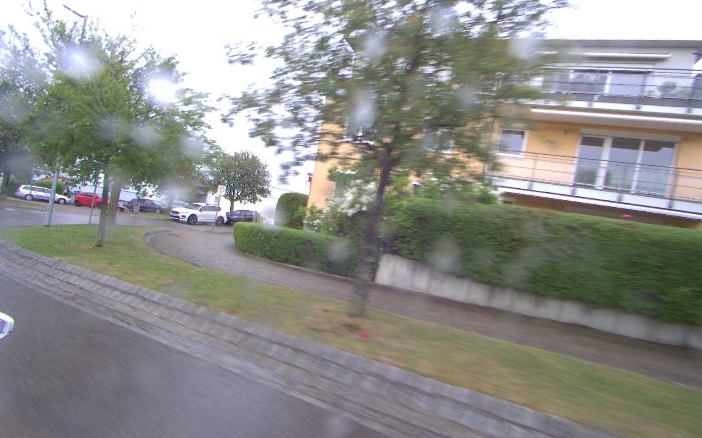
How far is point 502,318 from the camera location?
7.80 metres

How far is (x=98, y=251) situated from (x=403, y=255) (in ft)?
24.5

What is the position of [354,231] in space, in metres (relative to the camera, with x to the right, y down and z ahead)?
(0.05, 0.07, 10.11)

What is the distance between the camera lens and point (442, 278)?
920cm

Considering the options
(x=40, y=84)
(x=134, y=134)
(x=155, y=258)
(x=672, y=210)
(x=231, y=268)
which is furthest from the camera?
(x=672, y=210)

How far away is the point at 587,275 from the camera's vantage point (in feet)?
24.0

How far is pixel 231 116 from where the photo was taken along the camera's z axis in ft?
16.9

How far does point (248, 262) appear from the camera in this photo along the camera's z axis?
440 inches

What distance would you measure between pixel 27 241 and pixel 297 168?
836 cm

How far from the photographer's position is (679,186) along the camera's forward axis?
12318mm

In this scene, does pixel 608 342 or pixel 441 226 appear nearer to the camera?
pixel 608 342

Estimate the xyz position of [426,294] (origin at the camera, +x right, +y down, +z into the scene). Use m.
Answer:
(1.91, 1.65, 9.36)

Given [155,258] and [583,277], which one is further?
[155,258]

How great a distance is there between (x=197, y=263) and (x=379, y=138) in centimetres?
739

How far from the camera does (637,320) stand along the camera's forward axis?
7450mm

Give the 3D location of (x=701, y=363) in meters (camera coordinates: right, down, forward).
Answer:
(6.12, 2.28, 6.34)

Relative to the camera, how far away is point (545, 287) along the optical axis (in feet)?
25.4

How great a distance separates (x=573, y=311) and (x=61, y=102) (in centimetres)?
1109

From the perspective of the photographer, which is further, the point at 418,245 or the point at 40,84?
the point at 418,245

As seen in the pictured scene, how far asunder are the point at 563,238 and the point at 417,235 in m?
3.40

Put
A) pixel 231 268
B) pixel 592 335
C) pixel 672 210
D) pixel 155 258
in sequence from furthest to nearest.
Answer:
pixel 672 210, pixel 231 268, pixel 155 258, pixel 592 335

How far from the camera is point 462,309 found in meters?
8.12

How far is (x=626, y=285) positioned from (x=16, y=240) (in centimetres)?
1395
